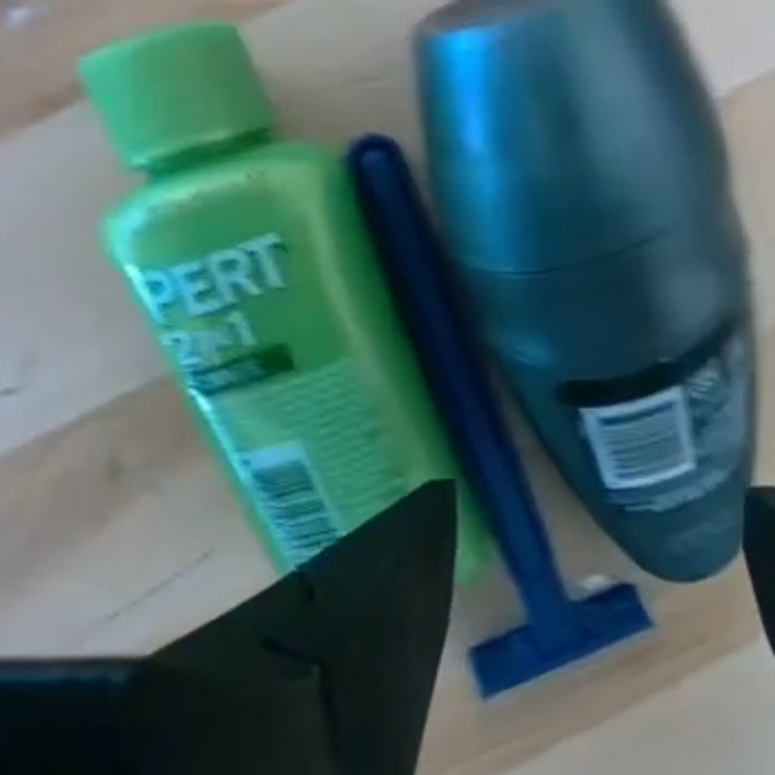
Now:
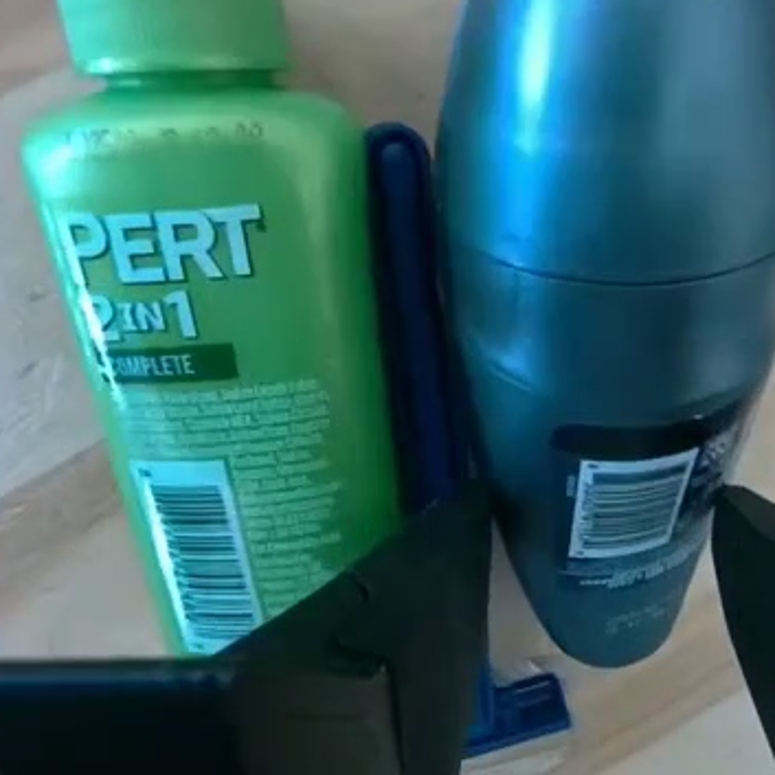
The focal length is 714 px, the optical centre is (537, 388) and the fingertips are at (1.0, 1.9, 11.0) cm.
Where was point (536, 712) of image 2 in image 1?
[618, 618]
